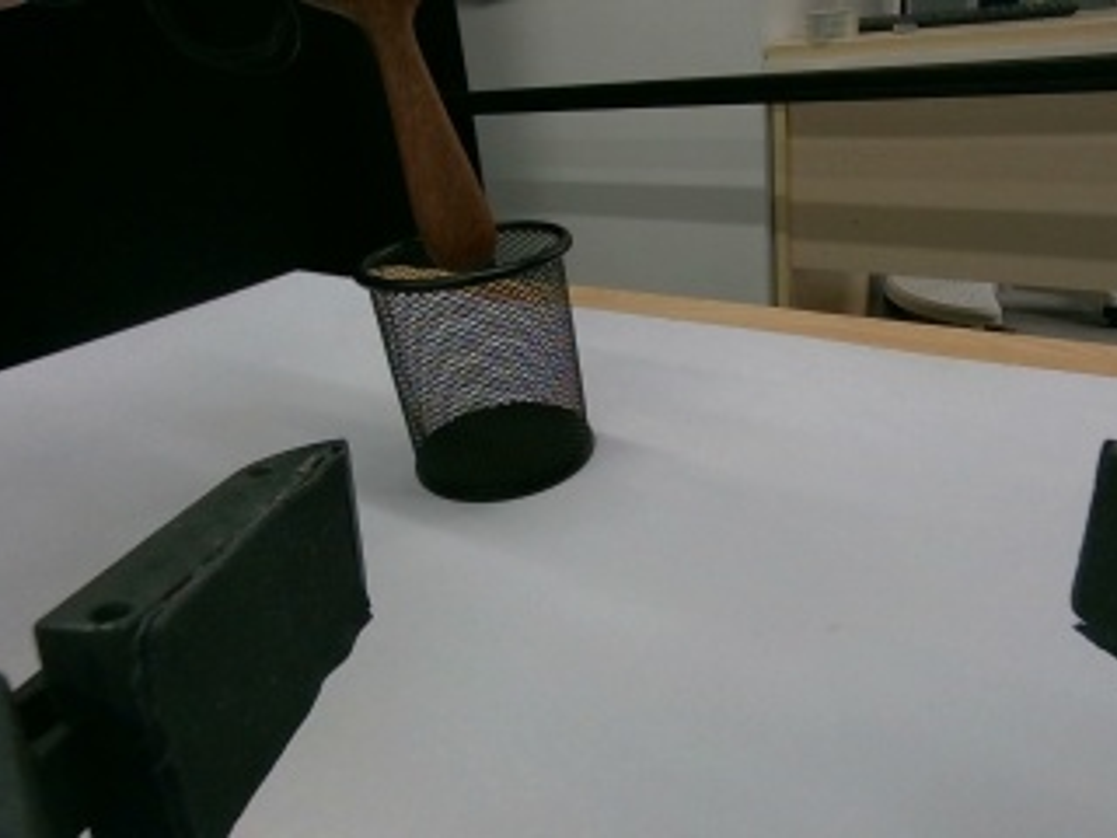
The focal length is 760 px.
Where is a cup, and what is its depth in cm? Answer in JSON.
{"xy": [476, 322], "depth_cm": 29.2}
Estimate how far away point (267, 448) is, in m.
0.388
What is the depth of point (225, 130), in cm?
108.5
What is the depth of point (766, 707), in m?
0.216
